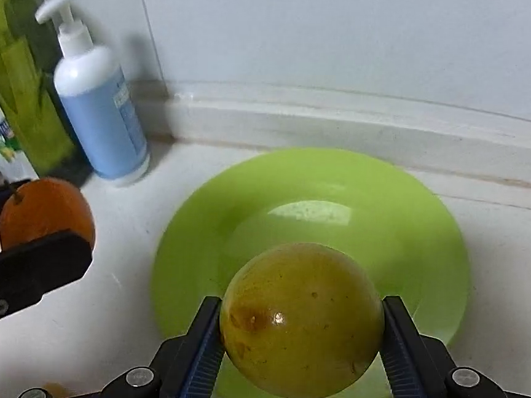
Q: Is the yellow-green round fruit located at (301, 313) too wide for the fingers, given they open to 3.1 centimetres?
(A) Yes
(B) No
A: A
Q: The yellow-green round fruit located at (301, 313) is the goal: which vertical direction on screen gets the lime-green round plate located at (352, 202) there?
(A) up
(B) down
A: B
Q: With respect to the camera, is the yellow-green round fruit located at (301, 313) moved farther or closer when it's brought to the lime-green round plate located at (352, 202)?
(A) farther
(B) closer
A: A
